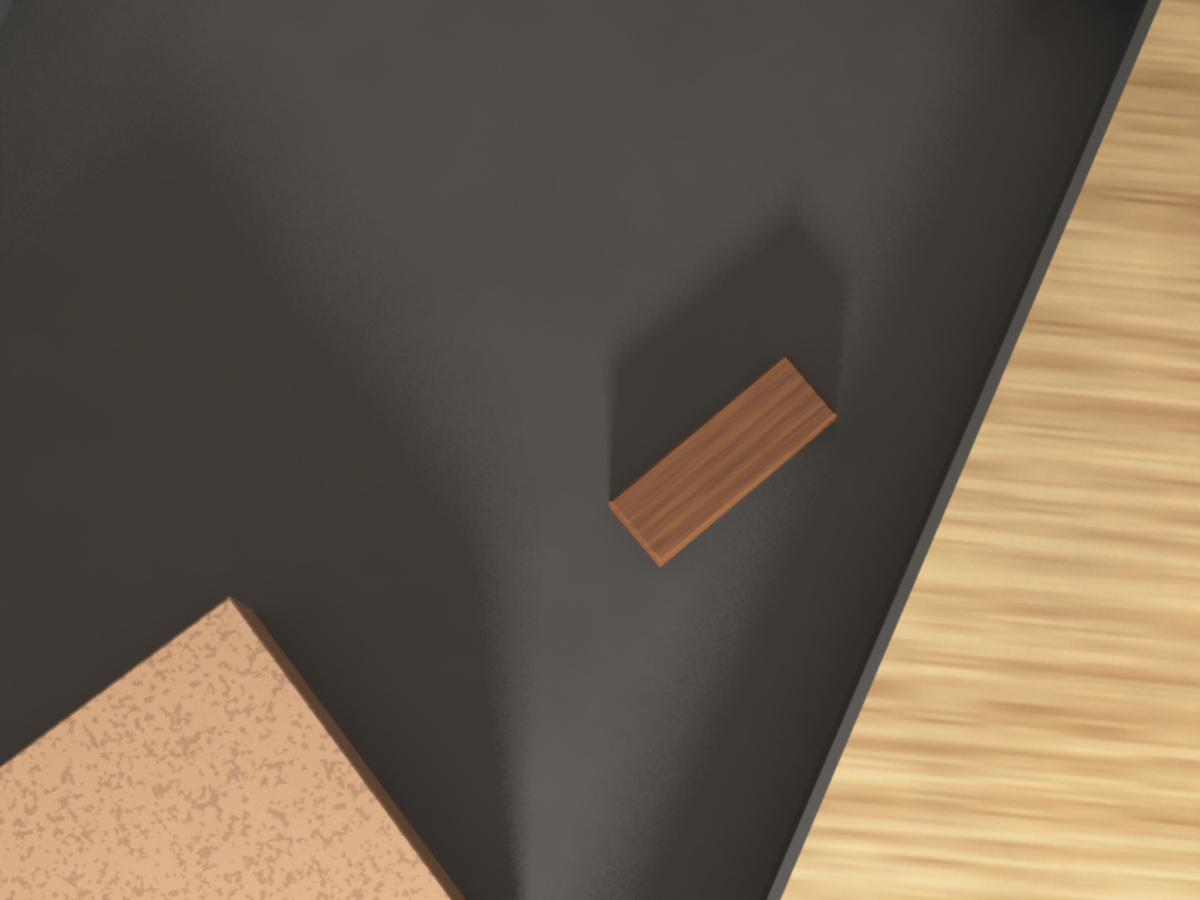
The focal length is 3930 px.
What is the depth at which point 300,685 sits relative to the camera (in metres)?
1.408

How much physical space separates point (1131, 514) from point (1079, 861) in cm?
13.0

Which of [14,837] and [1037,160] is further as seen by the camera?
[1037,160]

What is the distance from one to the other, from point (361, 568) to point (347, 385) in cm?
6.9

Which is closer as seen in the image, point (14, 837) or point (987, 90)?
point (14, 837)

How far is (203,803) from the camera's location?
1372 millimetres

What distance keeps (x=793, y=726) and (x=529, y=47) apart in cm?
27.3

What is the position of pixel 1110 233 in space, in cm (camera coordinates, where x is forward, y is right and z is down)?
(147.5, 19.1, -8.1)

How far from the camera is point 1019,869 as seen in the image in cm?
145.1

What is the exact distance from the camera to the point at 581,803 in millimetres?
1452

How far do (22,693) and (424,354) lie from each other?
0.640ft

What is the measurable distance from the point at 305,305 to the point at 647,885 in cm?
25.1

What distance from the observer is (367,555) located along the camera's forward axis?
146.2 centimetres

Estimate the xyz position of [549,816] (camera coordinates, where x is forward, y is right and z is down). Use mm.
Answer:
(1452, -19, 135)

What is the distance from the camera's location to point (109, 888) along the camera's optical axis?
137.0 centimetres

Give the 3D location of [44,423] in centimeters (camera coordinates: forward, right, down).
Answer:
(146.8, -20.7, -1.0)

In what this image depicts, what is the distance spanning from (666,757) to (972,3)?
1.004ft

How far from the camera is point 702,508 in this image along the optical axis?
143.8cm

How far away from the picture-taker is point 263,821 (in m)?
1.371

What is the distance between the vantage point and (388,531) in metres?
1.463
